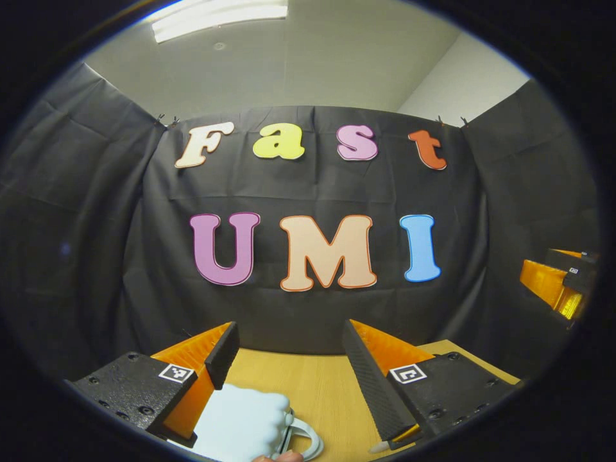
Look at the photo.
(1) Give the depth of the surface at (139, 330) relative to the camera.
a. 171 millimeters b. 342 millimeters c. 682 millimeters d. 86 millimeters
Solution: c.
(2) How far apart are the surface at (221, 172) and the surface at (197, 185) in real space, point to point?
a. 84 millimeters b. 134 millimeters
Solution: b.
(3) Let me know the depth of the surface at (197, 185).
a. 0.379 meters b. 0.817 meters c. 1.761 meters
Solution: b.
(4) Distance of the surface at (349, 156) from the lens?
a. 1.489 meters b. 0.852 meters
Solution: b.
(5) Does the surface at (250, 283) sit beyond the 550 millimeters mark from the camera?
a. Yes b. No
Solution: a.
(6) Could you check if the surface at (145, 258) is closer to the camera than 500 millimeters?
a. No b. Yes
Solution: a.
